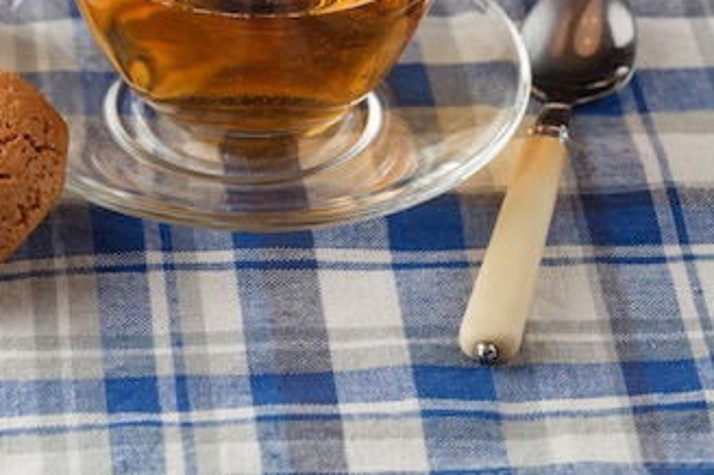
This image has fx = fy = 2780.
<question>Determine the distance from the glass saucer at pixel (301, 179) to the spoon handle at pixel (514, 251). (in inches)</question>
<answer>2.1 inches.</answer>
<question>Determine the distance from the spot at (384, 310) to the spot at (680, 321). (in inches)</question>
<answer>2.7 inches.</answer>
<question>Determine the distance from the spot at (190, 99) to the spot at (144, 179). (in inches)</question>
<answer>0.9 inches.</answer>
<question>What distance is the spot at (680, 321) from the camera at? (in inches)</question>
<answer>25.4 inches.</answer>
